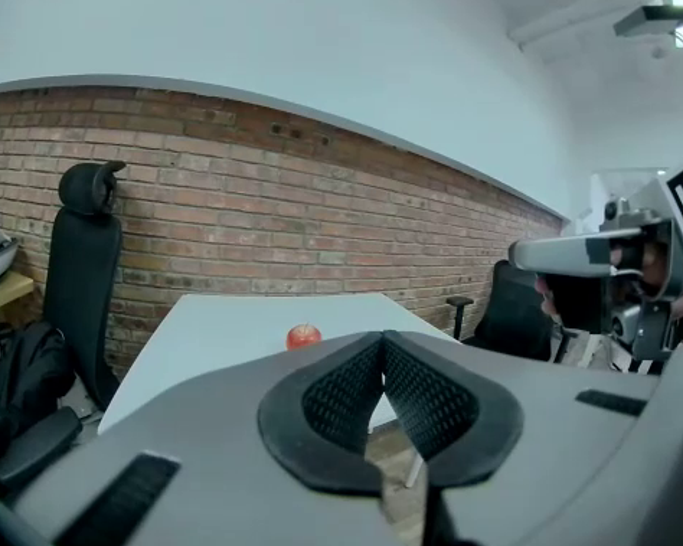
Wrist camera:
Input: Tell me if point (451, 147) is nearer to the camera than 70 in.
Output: yes
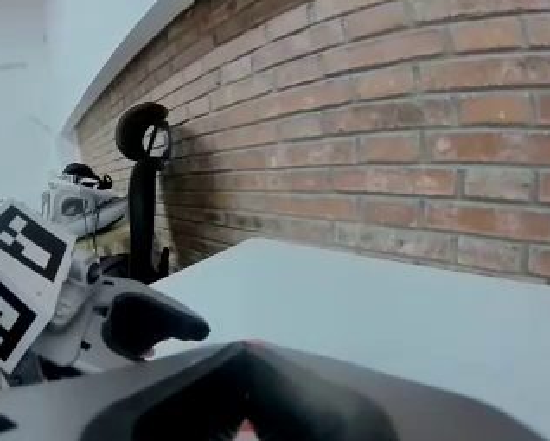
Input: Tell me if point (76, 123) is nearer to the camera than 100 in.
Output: yes
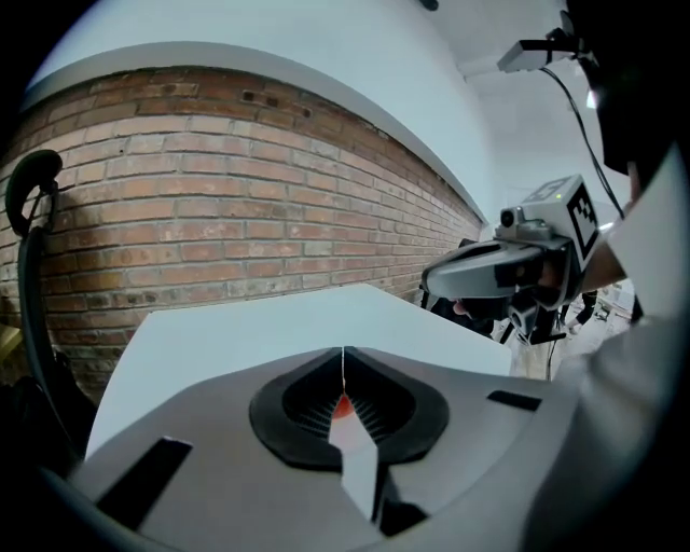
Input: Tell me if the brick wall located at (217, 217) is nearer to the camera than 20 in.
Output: yes
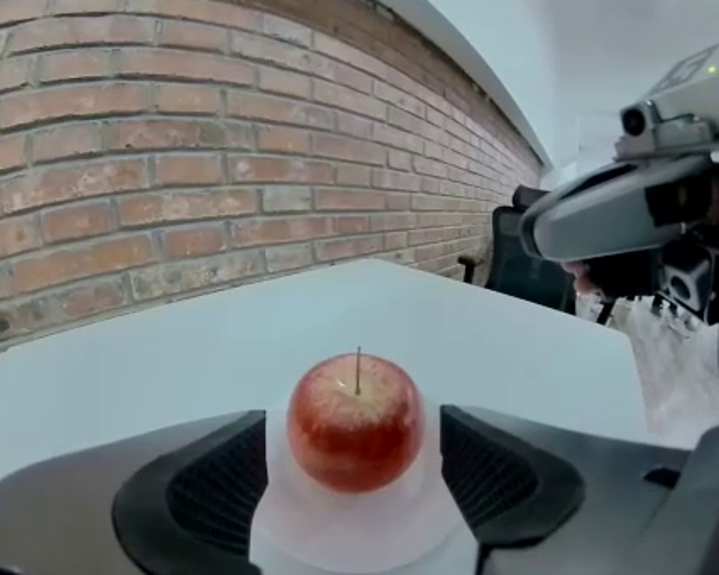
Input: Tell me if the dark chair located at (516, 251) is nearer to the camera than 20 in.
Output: no
